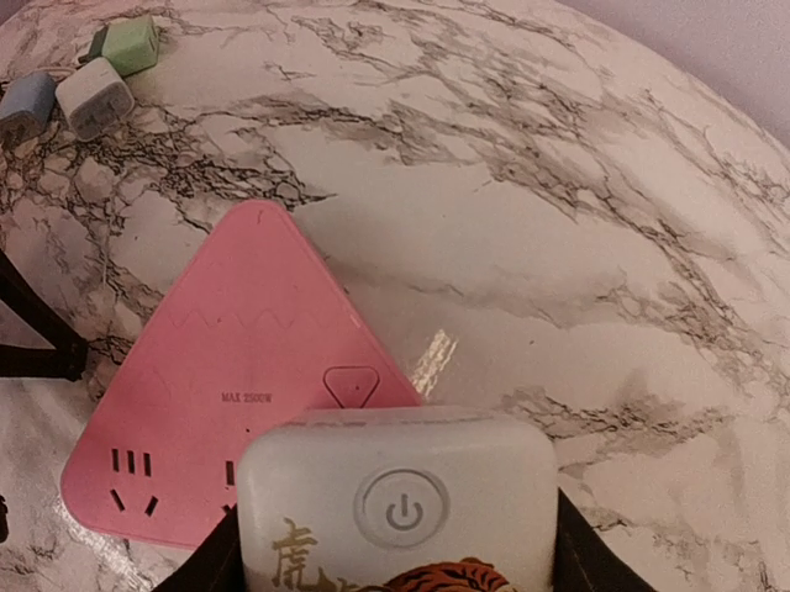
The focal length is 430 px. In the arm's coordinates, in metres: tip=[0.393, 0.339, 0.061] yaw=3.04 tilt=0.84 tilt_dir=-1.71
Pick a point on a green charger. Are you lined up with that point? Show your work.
Green charger: pixel (127, 43)
Going straight down, the gripper lands at: (389, 508)
Gap right in the picture ≈ -0.162 m
Gap up in the picture ≈ 0.242 m
Picture right, in the arm's axes = (cos(yaw), sin(yaw)) = (cos(3.04), sin(3.04)) = (-0.995, 0.101)
Picture up, in the arm's axes = (-sin(yaw), cos(yaw)) = (-0.101, -0.995)
Move = gap right × picture right + gap up × picture up = -0.162 × (-0.995, 0.101) + 0.242 × (-0.101, -0.995) = (0.137, -0.257) m
Target = tip + move = (0.393, 0.339) + (0.137, -0.257) = (0.530, 0.082) m
Length of the move = √(0.137² + (-0.257)²) = 0.291 m
Lined up (within 0.02 m)? 0.291 ≥ 0.02, so no
